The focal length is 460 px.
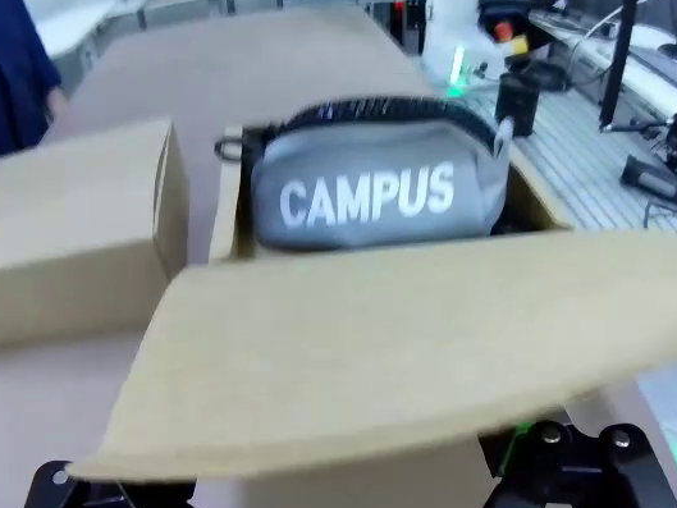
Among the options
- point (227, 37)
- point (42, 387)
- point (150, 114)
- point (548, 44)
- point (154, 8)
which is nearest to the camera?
point (42, 387)

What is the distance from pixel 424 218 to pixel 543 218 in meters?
0.086

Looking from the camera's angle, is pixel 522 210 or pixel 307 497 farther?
pixel 522 210

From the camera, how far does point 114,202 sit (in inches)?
12.21

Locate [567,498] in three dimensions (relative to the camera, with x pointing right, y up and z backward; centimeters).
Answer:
(5.3, -5.6, -8.8)

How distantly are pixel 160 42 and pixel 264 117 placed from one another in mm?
457

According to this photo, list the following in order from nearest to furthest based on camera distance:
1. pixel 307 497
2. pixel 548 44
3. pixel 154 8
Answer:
1. pixel 307 497
2. pixel 548 44
3. pixel 154 8

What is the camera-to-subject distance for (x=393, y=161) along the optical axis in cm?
34.2

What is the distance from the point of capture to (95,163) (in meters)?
0.349

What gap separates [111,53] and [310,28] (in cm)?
42.4

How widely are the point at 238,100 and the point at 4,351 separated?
0.449 metres

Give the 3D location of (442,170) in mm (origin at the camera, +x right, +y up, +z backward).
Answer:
(75, 60, -326)

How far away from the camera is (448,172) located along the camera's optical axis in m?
0.323

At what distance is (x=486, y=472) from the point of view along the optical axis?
25.8 cm

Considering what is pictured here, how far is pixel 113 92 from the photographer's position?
672 mm

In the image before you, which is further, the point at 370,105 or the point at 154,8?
the point at 154,8

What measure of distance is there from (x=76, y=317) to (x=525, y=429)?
0.334 meters

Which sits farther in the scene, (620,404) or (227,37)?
(227,37)

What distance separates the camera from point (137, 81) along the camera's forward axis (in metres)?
0.694

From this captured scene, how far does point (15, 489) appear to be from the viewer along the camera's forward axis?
0.238m

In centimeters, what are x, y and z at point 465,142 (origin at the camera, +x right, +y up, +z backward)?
(9.0, 7.8, -31.4)

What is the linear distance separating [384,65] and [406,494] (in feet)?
2.061

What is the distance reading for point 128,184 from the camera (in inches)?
12.80
